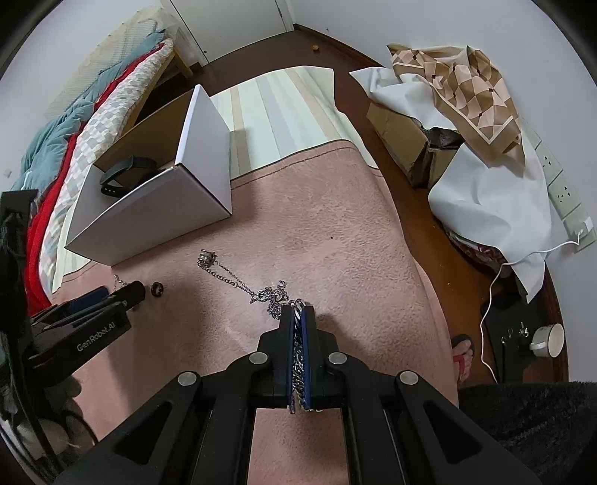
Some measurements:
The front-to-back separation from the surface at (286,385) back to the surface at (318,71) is 21.5 cm.
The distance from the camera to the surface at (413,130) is 47.2 cm.
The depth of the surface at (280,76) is 25.6 cm.
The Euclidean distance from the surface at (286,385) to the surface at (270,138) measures 21.2 cm.
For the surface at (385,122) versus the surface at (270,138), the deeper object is the surface at (385,122).
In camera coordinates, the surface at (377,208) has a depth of 15.6 cm.
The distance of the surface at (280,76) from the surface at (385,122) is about 44.1 cm.
